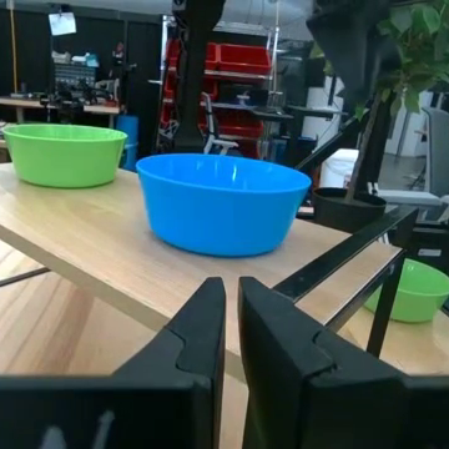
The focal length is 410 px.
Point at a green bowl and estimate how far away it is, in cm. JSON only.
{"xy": [64, 155], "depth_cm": 36.1}
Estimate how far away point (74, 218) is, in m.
0.300
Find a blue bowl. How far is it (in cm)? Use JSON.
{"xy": [222, 200], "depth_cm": 22.9}
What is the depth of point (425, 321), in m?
0.496
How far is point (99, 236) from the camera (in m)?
0.272
